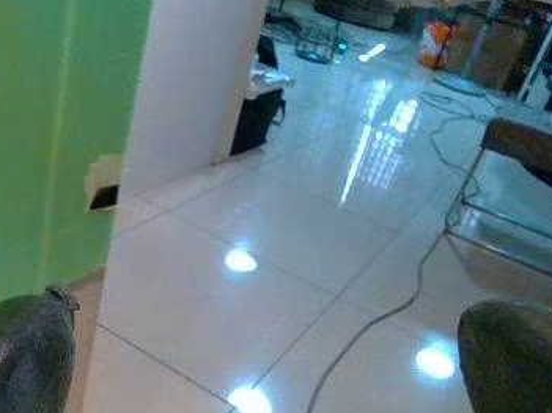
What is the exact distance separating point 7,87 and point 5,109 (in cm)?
1.2

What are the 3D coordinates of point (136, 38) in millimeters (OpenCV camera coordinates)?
(-88, -105, 406)

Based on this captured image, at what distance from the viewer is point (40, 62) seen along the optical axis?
338 mm

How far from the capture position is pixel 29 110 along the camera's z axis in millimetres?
345

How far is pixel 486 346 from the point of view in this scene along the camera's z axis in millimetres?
95

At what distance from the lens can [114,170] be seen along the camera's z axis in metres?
0.44

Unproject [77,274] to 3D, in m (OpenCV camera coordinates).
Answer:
(-0.144, 0.049, 0.453)

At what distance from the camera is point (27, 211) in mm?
377

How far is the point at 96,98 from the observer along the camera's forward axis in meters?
0.39

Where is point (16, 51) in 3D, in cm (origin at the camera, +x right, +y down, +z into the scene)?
(-13.1, -7.9, 32.0)

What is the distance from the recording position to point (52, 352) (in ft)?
0.27

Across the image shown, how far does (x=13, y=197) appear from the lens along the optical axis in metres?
0.36

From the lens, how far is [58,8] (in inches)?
13.22
